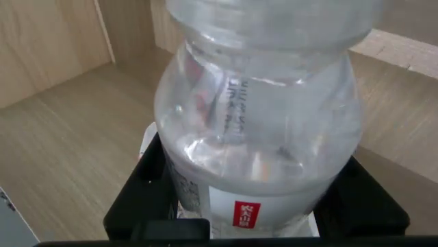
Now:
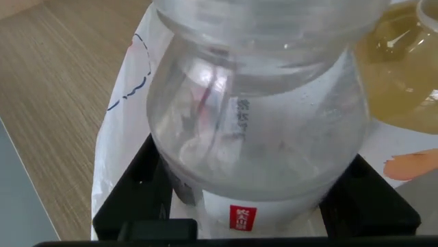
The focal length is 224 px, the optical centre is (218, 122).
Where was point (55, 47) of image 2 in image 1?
[51, 135]
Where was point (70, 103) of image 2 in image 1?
[71, 185]
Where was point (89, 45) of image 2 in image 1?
[82, 134]
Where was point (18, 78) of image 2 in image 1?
[21, 164]
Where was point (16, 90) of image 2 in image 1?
[21, 176]
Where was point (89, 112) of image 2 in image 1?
[89, 192]
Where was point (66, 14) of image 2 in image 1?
[57, 104]
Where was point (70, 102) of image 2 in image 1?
[72, 185]
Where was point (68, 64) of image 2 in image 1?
[66, 151]
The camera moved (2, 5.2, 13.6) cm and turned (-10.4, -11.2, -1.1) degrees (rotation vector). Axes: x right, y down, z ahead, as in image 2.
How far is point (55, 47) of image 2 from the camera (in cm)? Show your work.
Same point in image 1: (51, 135)
Lens distortion: small
With the camera's turn undone = (51, 135) rotated by (10.4, 11.2, 1.1) degrees = (111, 92)
Parallax in x = 111 - 55 = 56 px
Pixels from centre = 111 - 218 = -107 px
Depth = (focal length × move right - pixels from centre × move ahead) / parallax = (224 × 2 - (-107) × 13.6) / 56 = (448 - (-1455.2)) / 56 = 1903.2 / 56 = 34.0 cm
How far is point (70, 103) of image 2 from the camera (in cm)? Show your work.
Same point in image 1: (71, 185)
Lens distortion: small
With the camera's turn undone = (71, 185) rotated by (10.4, 11.2, 1.1) degrees = (130, 137)
Parallax in x = 130 - 70 = 60 px
Pixels from centre = 130 - 218 = -88 px
Depth = (focal length × move right - pixels from centre × move ahead) / parallax = (224 × 2 - (-88) × 13.6) / 60 = (448 - (-1196.8)) / 60 = 1644.8 / 60 = 27.4 cm
